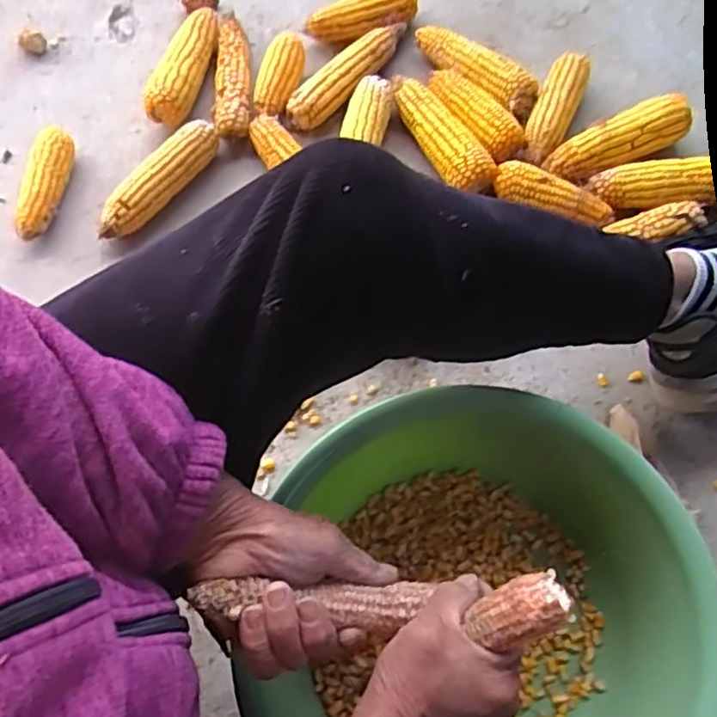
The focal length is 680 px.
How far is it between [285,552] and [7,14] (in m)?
0.862

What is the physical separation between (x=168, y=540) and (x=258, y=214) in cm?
18.0

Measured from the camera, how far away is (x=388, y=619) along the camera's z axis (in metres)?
0.404

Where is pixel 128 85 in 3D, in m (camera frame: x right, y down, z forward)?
(-0.279, -0.332, 0.826)

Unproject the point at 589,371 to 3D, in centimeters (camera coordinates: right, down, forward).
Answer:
(23.3, 1.3, 68.6)

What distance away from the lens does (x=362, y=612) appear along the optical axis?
1.308 feet

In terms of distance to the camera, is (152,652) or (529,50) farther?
(529,50)

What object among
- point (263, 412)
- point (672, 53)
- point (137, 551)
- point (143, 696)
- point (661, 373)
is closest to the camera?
point (143, 696)

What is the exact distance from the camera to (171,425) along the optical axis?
0.350m

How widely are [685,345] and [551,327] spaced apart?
0.134 metres

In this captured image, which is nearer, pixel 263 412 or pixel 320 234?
pixel 320 234

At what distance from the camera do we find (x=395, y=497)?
630 millimetres

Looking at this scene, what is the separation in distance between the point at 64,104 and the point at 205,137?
204 millimetres

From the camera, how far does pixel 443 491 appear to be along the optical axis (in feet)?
2.075

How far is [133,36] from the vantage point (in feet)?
2.838

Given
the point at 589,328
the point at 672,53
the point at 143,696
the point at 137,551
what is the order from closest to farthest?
the point at 143,696 < the point at 137,551 < the point at 589,328 < the point at 672,53

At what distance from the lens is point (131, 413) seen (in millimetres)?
337

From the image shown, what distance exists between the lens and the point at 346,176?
1.217 ft

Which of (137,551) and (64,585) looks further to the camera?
(137,551)

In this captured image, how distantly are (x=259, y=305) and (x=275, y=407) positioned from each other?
0.290 ft

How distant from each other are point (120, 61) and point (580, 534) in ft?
2.506

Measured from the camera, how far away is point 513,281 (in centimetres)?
48.4

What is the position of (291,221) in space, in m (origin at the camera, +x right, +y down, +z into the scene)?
(-0.036, -0.073, 0.363)
